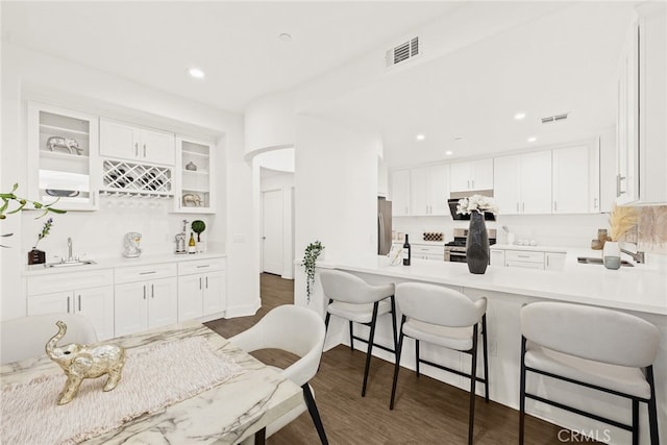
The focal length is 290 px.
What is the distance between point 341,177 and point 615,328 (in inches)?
102

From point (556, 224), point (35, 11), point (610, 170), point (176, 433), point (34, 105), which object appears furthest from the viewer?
point (556, 224)

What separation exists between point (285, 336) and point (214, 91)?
286cm

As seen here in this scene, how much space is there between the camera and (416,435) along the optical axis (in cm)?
172

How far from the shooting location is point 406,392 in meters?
2.13

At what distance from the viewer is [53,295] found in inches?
102

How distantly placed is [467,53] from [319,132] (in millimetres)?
1617

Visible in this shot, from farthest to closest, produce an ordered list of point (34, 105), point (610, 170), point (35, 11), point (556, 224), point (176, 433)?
point (556, 224) → point (610, 170) → point (34, 105) → point (35, 11) → point (176, 433)

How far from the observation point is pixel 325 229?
318 cm

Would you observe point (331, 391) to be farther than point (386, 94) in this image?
No

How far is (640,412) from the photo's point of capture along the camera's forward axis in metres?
1.55

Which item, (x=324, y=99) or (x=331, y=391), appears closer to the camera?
(x=331, y=391)

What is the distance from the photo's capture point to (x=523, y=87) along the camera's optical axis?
247 cm

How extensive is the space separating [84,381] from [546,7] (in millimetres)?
2811

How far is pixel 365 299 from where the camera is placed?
2.15 m

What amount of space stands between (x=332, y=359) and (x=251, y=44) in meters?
2.82

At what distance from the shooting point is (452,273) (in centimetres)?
218

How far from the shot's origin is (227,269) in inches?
151

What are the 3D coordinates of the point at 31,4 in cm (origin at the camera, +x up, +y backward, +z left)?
(148, -197, 205)

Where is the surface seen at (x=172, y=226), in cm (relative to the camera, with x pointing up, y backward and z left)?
(-6, -385, 214)

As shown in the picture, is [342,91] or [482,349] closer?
[482,349]

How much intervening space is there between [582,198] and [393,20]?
398 centimetres

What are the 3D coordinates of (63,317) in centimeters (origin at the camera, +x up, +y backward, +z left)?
(-50, -152, 142)
